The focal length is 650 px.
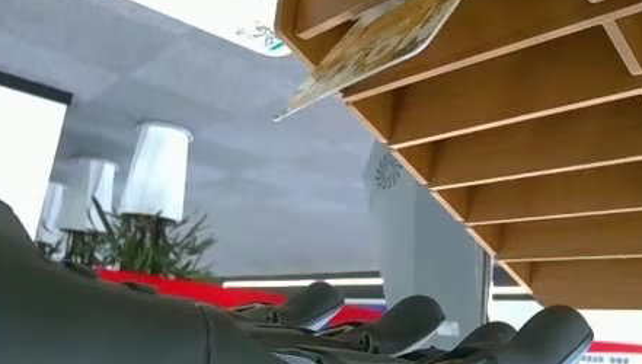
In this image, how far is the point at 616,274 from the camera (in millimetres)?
260

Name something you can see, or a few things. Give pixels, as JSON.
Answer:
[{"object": "patterned card", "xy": [389, 31]}]

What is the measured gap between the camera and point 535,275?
291mm

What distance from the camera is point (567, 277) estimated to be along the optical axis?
0.28 m

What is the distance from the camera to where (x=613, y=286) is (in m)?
0.26

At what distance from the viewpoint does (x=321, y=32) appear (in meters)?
0.22

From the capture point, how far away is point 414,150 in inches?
9.67
